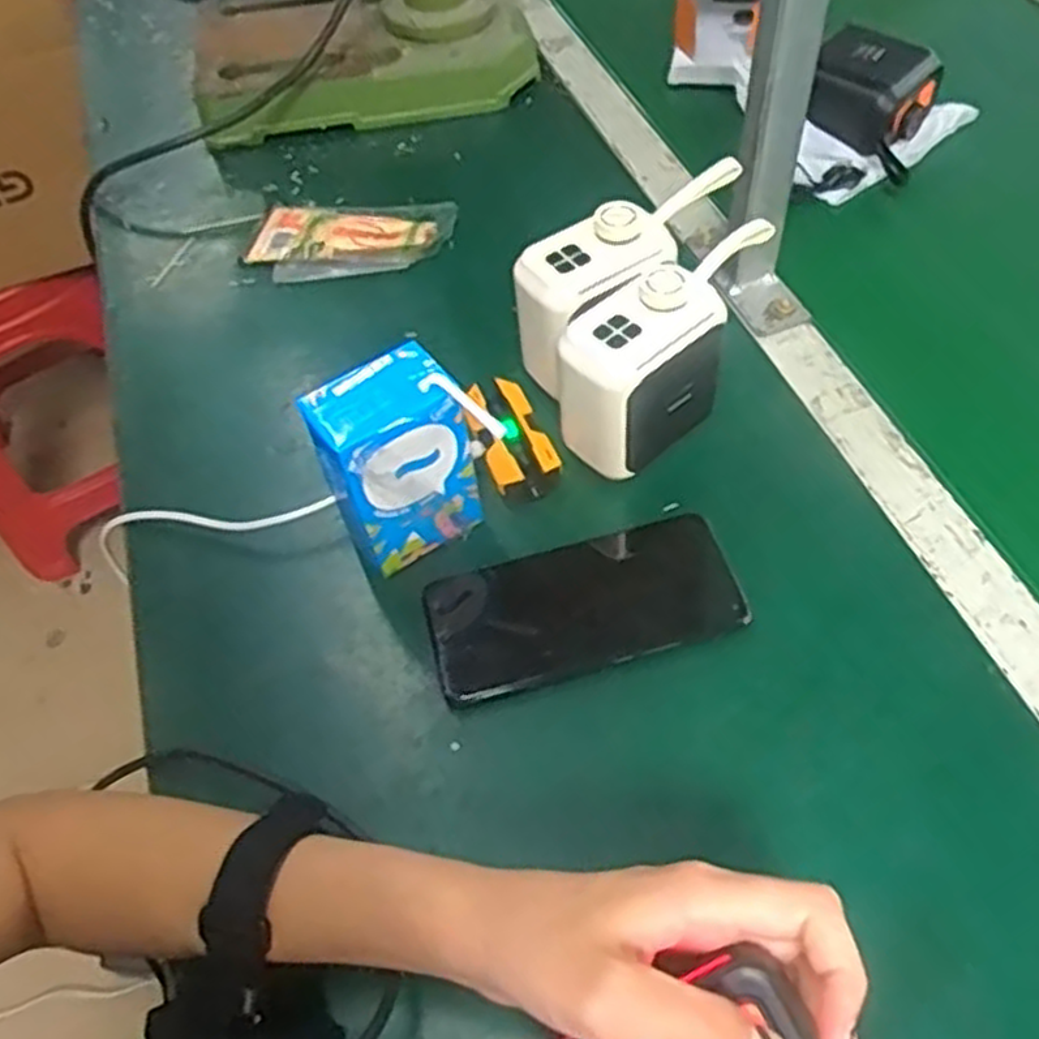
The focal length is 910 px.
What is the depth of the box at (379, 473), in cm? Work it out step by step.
Edges: (360, 366), (440, 547)
Physical size across the view: about 10.0 cm
Apparent size = sqrt((440 - 360)^2 + (547 - 366)^2) = 198 px
Distance = focal length * physical size / apparent size = 910 * 10.0 / 198 = 46.0 cm
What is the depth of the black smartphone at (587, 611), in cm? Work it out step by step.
Edges: (433, 652), (732, 571)
Physical size across the view: about 15.7 cm
Apparent size = sqrt((732 - 433)^2 + (652 - 571)^2) = 310 px
Distance = focal length * physical size / apparent size = 910 * 15.7 / 310 = 46.1 cm
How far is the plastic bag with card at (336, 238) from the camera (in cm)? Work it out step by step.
Edges: (249, 247), (445, 241)
Physical size across the view: about 14.1 cm
Apparent size = sqrt((445 - 249)^2 + (247 - 241)^2) = 196 px
Distance = focal length * physical size / apparent size = 910 * 14.1 / 196 = 65.5 cm
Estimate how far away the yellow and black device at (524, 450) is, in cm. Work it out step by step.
Edges: (475, 384), (538, 498)
Physical size across the view: about 7.5 cm
Apparent size = sqrt((538 - 475)^2 + (498 - 384)^2) = 130 px
Distance = focal length * physical size / apparent size = 910 * 7.5 / 130 = 52.5 cm
